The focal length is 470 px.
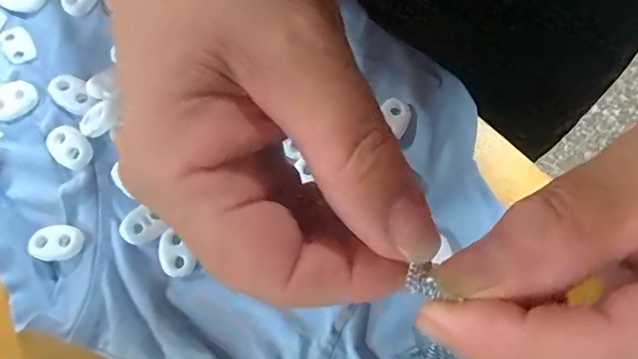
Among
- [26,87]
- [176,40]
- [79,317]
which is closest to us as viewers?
[176,40]

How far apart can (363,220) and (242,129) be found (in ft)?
0.11

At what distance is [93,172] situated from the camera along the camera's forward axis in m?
0.22

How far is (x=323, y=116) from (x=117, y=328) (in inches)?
5.89

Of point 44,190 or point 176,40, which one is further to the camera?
point 44,190

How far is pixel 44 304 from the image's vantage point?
0.21 metres

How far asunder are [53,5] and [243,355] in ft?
0.62

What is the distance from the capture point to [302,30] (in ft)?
0.34

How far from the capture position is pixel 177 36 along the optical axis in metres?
0.10

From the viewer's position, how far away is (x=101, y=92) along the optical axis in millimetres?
212

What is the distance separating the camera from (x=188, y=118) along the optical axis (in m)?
0.10

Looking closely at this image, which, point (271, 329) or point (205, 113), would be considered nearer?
point (205, 113)

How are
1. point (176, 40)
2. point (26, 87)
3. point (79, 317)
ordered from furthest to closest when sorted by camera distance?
point (26, 87) > point (79, 317) > point (176, 40)

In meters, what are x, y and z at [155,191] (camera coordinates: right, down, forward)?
(-0.035, 0.003, 0.103)

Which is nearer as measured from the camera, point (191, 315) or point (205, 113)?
point (205, 113)

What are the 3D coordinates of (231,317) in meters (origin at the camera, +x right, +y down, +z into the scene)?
(-0.037, 0.058, 0.205)

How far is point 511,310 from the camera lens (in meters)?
0.10

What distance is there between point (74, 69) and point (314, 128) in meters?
0.17

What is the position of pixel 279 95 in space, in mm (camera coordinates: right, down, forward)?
(-9, -19, 105)

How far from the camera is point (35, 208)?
218 mm

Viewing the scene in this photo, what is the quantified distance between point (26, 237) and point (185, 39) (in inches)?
6.32

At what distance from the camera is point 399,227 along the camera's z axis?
0.11m

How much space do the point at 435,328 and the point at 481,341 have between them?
0.01 meters
